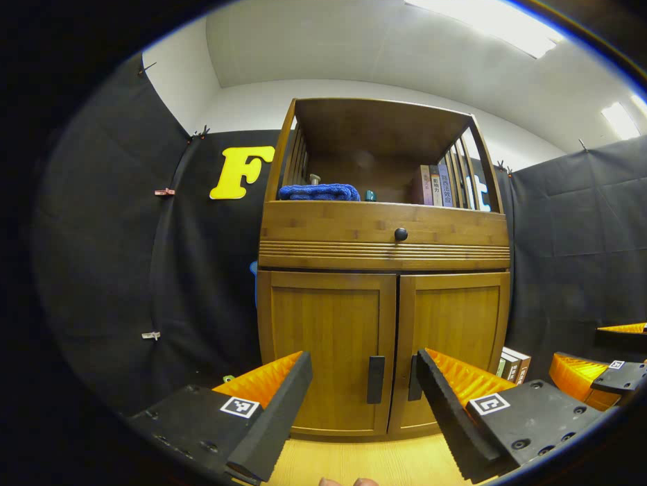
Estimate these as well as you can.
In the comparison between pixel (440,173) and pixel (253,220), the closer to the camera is pixel (440,173).
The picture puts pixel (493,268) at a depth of 38 cm.
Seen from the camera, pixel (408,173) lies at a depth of 85 cm.
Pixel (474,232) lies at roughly 40 cm from the camera.
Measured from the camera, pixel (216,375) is 80 cm away.
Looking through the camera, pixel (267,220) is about 46 cm away.
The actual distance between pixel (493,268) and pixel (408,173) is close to 62 cm.
